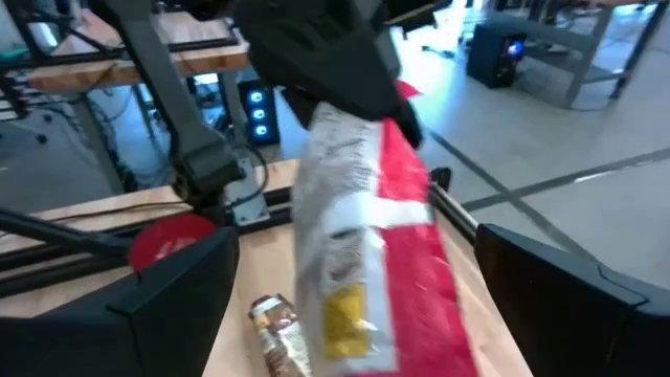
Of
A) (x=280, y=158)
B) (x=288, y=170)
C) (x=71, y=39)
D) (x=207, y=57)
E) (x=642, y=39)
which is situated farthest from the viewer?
(x=642, y=39)

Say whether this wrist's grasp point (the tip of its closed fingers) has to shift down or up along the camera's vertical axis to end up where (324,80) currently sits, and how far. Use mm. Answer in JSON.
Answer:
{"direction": "up", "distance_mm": 55}

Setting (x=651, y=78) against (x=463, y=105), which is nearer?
(x=463, y=105)

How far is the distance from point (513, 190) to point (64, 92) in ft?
7.410

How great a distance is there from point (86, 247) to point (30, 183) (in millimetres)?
2298

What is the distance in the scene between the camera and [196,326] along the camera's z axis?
80 millimetres

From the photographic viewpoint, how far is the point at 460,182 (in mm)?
2114

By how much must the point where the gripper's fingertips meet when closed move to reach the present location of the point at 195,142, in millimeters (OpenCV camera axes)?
(-192, -76, 337)

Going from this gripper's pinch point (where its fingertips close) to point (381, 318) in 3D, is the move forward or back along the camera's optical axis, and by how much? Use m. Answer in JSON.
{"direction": "back", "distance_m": 0.045}

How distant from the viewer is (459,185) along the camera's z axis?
2083 millimetres

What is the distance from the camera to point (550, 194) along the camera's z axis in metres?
2.005

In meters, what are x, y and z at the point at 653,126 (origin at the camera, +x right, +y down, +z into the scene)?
(2.515, -0.478, 2.660)

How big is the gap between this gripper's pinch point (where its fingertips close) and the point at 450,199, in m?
0.531

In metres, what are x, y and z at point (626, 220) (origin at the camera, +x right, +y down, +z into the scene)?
(1.569, 0.179, 1.811)

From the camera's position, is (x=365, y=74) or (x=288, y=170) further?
(x=288, y=170)

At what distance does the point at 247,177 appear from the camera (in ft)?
2.034

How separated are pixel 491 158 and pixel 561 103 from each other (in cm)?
127.8

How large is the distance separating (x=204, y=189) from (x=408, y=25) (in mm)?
355

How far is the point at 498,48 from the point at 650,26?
113.7cm

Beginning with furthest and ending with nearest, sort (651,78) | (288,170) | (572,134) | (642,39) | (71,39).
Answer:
(651,78)
(642,39)
(572,134)
(71,39)
(288,170)

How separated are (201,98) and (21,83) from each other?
1.121m

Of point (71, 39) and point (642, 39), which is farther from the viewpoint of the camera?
point (642, 39)

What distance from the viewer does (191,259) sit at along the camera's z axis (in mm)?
81

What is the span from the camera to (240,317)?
0.437m

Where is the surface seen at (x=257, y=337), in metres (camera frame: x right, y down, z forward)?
(-0.094, 0.183, 0.414)

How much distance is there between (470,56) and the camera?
3469 mm

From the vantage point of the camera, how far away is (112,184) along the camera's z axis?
1481mm
